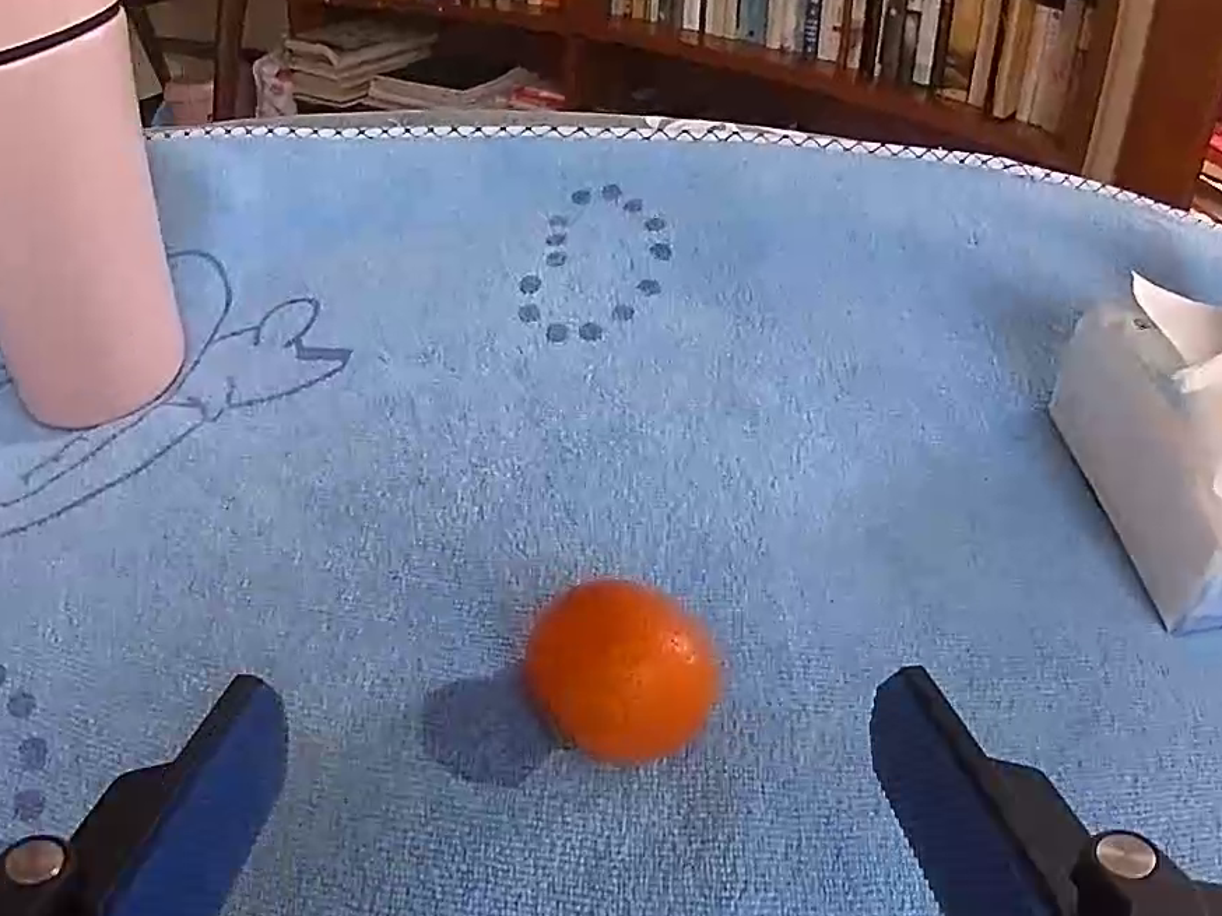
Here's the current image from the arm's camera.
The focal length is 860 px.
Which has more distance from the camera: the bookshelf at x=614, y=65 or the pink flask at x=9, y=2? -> The bookshelf
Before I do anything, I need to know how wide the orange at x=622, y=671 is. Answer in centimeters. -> Roughly 3.7 cm
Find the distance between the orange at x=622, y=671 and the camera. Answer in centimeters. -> Roughly 15.3 cm
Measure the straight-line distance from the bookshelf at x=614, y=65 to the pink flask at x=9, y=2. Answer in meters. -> Roughly 1.331 m
